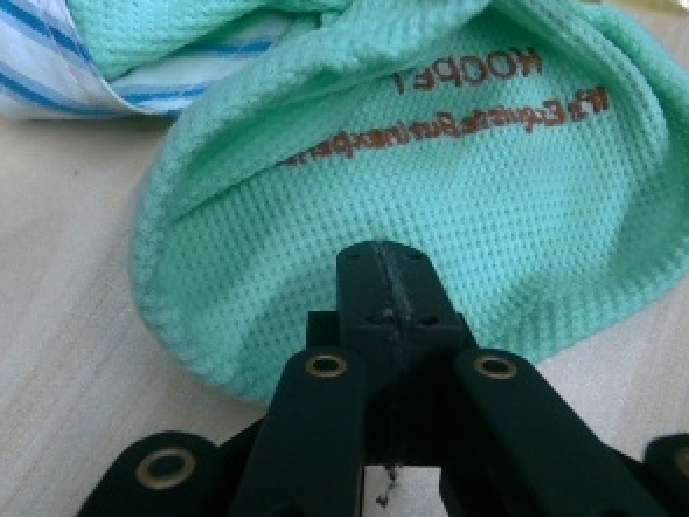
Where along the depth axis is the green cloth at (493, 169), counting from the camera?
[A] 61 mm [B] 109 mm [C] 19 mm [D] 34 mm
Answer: [B] 109 mm
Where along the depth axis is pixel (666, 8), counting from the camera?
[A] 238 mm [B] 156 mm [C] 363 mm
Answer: [B] 156 mm
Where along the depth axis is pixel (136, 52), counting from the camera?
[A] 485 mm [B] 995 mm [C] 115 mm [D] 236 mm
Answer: [C] 115 mm
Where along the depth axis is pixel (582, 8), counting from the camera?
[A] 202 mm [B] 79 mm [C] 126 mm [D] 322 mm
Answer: [C] 126 mm
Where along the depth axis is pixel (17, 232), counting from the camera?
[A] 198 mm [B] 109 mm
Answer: [B] 109 mm
